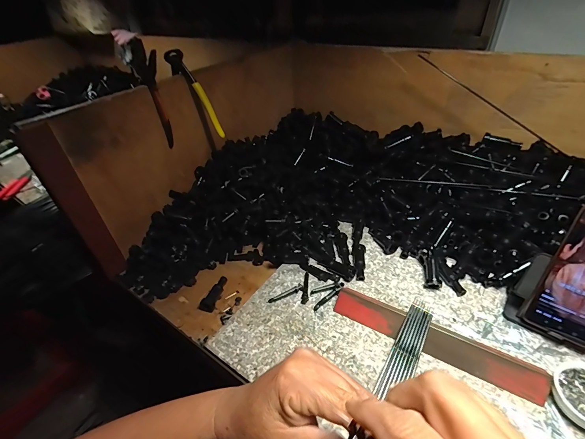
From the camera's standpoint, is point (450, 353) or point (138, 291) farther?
point (138, 291)

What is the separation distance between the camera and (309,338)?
0.428m

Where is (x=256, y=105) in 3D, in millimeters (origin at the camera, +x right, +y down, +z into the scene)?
(-88, -276, 742)

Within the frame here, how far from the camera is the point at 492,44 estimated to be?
612mm

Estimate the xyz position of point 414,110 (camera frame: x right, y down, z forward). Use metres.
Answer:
(0.272, -0.241, 0.676)

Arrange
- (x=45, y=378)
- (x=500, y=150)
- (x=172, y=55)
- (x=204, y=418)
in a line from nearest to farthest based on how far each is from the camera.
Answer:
(x=204, y=418) → (x=172, y=55) → (x=500, y=150) → (x=45, y=378)

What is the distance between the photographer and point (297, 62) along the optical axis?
0.790 meters

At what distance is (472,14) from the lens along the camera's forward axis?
2.085 feet

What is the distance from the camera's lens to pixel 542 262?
1.302 ft

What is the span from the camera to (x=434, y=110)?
0.655 meters

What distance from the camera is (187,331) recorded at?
1.576 feet

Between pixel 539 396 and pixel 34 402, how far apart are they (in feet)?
4.776

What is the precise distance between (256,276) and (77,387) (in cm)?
106.1

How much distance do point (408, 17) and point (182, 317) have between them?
920 mm

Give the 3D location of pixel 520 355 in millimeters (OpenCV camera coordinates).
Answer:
(296, 176, 394)

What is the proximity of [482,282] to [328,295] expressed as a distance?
245 mm

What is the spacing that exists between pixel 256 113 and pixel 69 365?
1.114m

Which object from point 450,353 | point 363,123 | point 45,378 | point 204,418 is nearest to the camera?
point 204,418

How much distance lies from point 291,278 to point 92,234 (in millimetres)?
344

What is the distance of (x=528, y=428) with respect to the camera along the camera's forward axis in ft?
1.087

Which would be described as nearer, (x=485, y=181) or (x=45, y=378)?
(x=485, y=181)

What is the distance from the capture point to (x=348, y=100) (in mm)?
763

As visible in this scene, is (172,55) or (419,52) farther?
(419,52)
